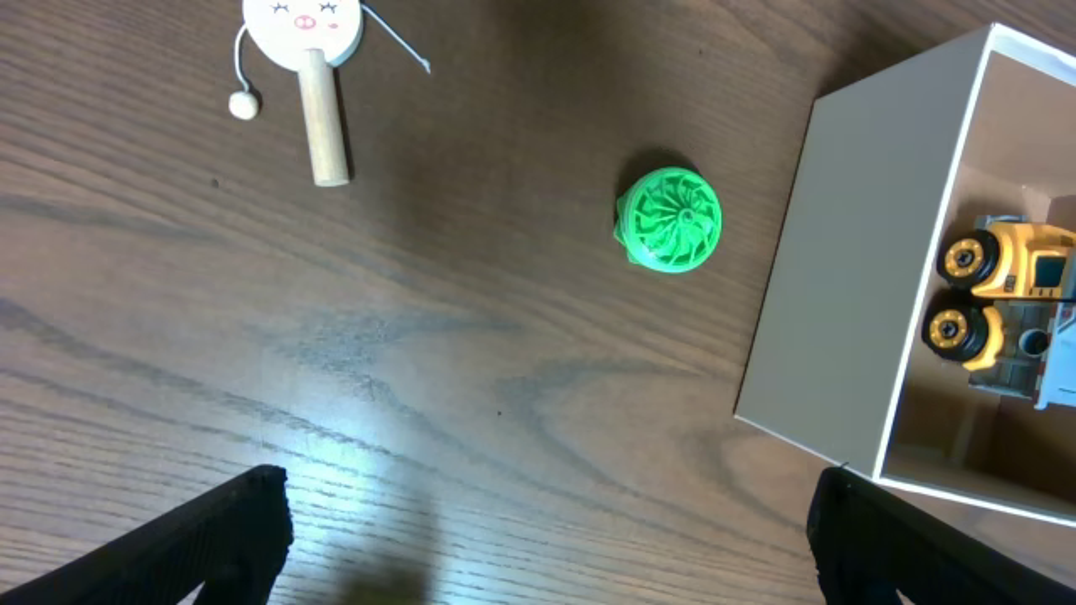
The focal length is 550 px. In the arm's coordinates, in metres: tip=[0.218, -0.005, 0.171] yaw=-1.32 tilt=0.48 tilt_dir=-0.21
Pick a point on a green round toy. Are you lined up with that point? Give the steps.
Green round toy: pixel (666, 232)
Going straight down, the gripper lands at: (458, 359)
Gap right in the image ≈ 0.098 m
Gap up in the image ≈ 0.064 m
Image right, in the arm's axes = (cos(yaw), sin(yaw)) = (cos(-1.32), sin(-1.32)) = (0.248, -0.969)
Image up, in the arm's axes = (-sin(yaw), cos(yaw)) = (0.969, 0.248)
Move = gap right · image right + gap up · image up = 0.098 · (0.248, -0.969) + 0.064 · (0.969, 0.248) = (0.086, -0.079) m
New position = tip + move = (0.218, -0.005) + (0.086, -0.079) = (0.304, -0.084) m
Length of the move = √(0.086² + (-0.079)²) = 0.117 m
Lined up (within 0.02 m)? 0.117 ≥ 0.02, so no
